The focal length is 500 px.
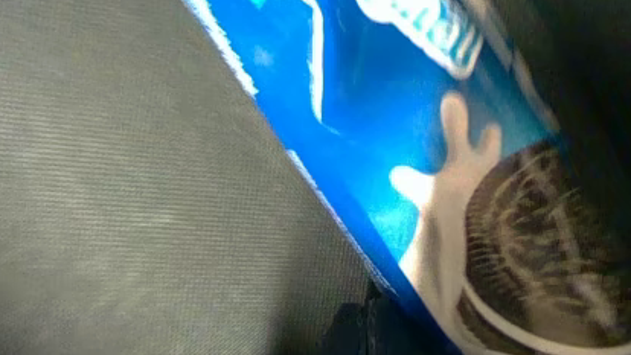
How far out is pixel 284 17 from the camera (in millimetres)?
81

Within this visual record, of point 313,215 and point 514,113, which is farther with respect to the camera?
point 313,215

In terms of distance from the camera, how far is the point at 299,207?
116mm

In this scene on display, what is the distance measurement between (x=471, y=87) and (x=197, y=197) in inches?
2.46

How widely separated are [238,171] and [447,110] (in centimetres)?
5.0

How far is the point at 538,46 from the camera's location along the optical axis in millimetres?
121

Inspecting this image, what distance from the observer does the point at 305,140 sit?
86 mm

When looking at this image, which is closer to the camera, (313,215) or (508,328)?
(508,328)

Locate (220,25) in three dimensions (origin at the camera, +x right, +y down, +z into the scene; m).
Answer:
(-0.016, -0.025, 0.082)

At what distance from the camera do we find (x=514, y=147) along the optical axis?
8.7cm

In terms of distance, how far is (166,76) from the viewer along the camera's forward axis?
10.8 centimetres

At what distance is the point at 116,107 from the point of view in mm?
106

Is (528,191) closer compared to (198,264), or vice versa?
(528,191)

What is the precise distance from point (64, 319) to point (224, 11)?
0.237 feet

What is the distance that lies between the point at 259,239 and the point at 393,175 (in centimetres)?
4.2

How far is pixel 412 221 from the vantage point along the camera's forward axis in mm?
85

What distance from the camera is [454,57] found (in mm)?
85

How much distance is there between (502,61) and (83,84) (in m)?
0.084

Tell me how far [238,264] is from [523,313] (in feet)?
0.201

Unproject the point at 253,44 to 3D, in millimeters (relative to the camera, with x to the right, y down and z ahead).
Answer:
(-10, -22, 82)

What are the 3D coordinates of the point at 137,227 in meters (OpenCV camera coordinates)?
(-0.037, 0.011, 0.109)
